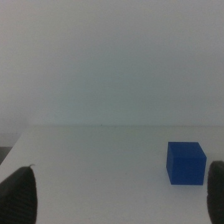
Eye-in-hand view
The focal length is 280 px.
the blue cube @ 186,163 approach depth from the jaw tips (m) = 0.278
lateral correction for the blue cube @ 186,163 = right
